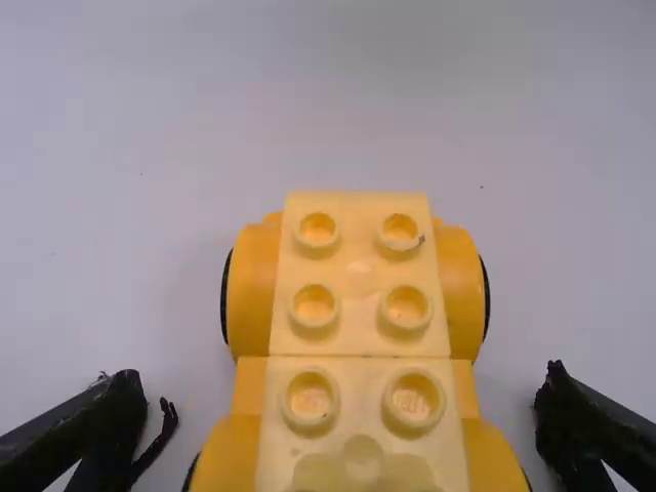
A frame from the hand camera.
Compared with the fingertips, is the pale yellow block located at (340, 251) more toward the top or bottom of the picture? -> The pale yellow block located at (340, 251) is closer to the top edge than the fingertips.
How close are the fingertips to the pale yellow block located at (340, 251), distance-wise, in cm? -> The gap is 3.7 cm.
